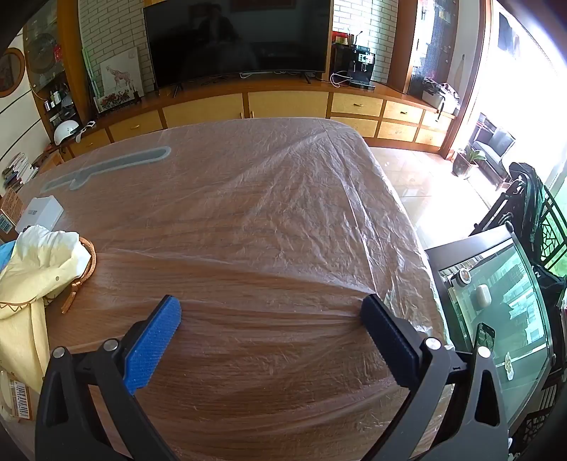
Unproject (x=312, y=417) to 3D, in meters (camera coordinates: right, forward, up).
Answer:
(0.019, 0.077, -0.084)

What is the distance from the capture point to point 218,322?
106mm

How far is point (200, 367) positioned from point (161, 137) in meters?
0.252

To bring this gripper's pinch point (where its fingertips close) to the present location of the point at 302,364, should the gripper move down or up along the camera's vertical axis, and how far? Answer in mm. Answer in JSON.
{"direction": "down", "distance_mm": 24}

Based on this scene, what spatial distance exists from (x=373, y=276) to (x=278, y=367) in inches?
2.94

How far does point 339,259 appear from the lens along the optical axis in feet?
0.415

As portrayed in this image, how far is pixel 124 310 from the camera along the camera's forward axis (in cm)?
10.6

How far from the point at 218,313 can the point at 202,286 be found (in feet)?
0.062

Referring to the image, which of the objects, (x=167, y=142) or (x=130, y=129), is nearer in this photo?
(x=167, y=142)

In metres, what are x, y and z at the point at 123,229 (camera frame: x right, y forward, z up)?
(-0.118, 0.141, 0.007)

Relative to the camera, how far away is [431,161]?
62.29 inches

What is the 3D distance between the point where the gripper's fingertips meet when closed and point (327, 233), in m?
0.053

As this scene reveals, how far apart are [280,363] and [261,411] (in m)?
0.027

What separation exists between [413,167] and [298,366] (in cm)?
193.5

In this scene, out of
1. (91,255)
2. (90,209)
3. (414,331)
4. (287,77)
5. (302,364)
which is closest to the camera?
(414,331)

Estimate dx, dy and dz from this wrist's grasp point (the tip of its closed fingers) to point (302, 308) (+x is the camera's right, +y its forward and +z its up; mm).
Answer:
(14, -19, 0)

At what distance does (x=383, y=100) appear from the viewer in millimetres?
1251

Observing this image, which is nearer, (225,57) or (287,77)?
(225,57)

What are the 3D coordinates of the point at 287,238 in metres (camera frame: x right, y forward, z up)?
(0.009, 0.136, 0.001)

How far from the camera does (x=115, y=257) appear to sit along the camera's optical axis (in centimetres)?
12.7

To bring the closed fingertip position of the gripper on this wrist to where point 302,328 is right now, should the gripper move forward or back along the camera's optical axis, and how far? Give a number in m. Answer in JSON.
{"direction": "back", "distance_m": 0.025}

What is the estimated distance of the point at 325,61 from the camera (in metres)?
1.134

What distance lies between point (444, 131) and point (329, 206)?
2345mm

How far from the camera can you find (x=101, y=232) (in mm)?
140

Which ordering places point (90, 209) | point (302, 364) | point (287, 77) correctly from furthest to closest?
point (287, 77), point (90, 209), point (302, 364)

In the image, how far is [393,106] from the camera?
1292 millimetres

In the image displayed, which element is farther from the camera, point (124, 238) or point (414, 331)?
point (124, 238)
